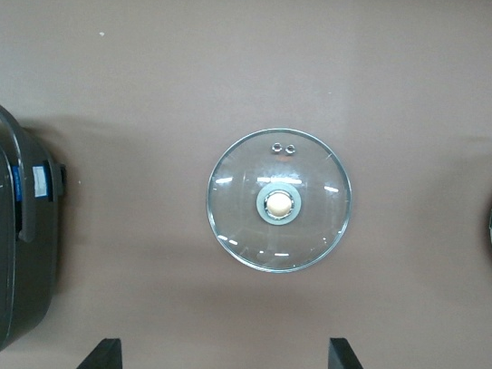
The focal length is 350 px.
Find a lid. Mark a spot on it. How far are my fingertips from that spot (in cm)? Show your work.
Where the fingertips would meet: at (226, 346), depth ≈ 16.4 cm
Lid: at (278, 191), depth ≈ 53.8 cm
Ahead = object depth - fingertip depth = 53.8 - 16.4 = 37.4 cm
Right of the fingertips ≈ 5.6 cm
Down from the fingertips ≈ -9.5 cm
Total distance = √(ahead² + right² + down²) = √(37.4² + 5.6² + (-9.5)²) = 39.0 cm
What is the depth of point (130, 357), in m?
0.64
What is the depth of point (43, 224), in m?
0.52
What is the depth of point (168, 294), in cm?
61.7
